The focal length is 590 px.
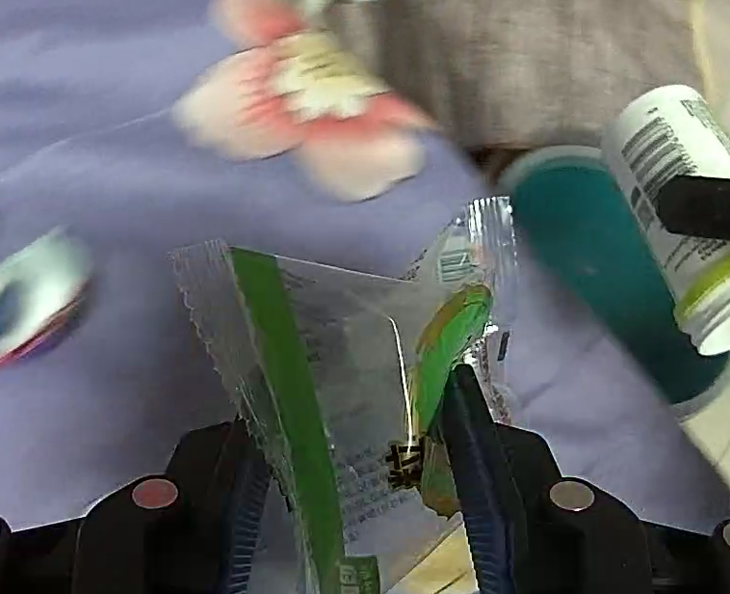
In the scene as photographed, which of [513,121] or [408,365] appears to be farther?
[513,121]

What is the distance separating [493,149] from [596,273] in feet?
0.59

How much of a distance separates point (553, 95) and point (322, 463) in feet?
1.38

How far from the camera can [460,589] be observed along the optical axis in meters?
0.22

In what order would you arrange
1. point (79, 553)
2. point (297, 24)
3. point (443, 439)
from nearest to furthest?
point (79, 553) → point (443, 439) → point (297, 24)

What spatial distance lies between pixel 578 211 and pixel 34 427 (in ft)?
1.49

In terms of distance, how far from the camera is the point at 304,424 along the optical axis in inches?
4.16

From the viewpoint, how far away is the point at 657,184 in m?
0.18

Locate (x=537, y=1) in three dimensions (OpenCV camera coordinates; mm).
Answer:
(154, -257, 458)

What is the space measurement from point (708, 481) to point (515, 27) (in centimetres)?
38.1

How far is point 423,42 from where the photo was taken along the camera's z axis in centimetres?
49.5

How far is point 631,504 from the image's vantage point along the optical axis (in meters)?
0.24

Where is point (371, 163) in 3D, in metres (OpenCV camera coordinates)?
(0.003, -0.069, 0.300)

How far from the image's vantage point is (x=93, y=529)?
2.68 inches

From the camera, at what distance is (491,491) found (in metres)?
0.08

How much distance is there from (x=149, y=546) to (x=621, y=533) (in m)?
0.06

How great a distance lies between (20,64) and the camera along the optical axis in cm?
28.2

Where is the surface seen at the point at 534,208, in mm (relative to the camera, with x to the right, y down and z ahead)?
(143, -73, 482)

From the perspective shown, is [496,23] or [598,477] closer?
[598,477]

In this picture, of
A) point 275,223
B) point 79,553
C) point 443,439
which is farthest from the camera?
point 275,223

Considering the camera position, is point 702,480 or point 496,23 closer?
point 702,480

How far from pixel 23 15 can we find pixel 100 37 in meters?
0.06

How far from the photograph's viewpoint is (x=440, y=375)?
0.12 meters
